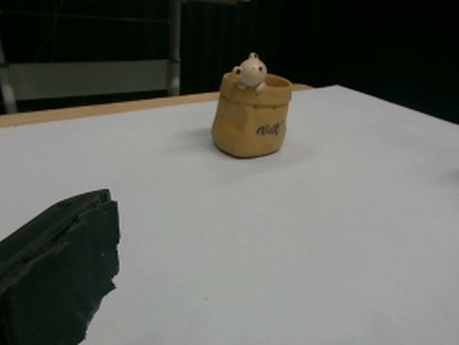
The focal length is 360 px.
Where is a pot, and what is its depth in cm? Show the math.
Location: (252, 118)
Endpoints: (214, 115), (285, 115)
Size in pixels = 285 - 214 = 71 px
Actual size: about 7.7 cm
Distance = focal length * actual size / size in pixels = 360 * 7.7 / 71 = 39.0 cm
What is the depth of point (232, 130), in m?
0.378
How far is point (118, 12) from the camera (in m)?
1.839
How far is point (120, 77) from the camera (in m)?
1.700
